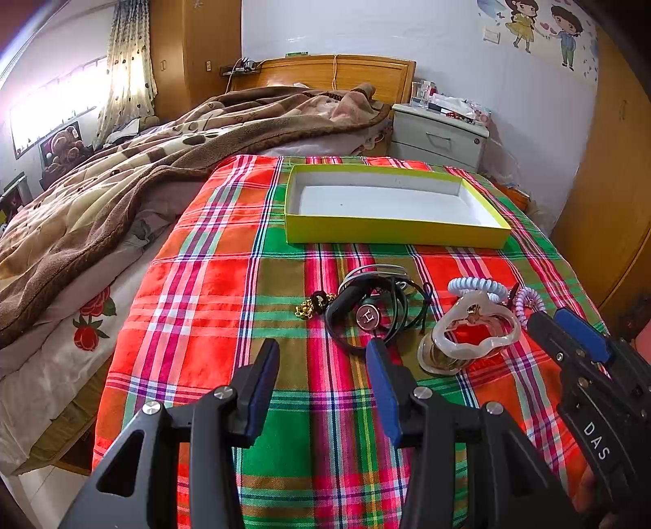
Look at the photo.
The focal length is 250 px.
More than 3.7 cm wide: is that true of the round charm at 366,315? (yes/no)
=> no
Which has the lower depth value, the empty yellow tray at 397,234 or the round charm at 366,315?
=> the round charm
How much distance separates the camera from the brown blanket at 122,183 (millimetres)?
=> 469 mm
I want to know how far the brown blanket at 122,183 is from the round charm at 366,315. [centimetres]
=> 68.9 cm
